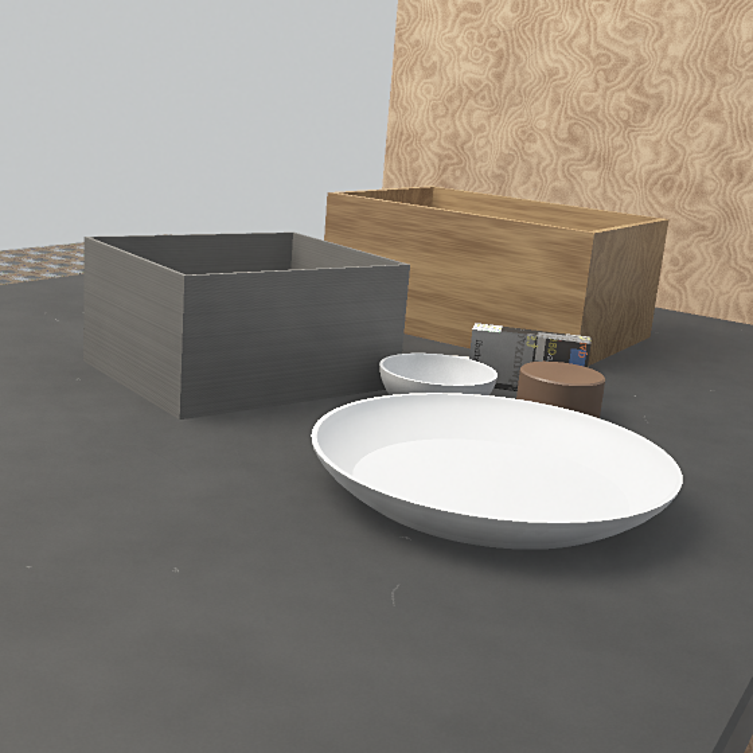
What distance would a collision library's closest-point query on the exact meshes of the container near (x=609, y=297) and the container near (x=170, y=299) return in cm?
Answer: 8.5 cm.
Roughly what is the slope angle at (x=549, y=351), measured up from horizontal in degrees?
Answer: 90°.
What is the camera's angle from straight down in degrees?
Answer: 74°.
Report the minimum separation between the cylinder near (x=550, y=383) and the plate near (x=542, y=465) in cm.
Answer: 3.4 cm.
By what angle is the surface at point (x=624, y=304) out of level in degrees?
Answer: 90°.
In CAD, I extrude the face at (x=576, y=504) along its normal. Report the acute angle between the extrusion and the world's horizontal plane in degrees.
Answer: 90°.
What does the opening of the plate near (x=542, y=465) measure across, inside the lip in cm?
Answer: 15.7 cm.
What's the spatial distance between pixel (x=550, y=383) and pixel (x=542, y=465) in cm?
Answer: 8.0 cm.
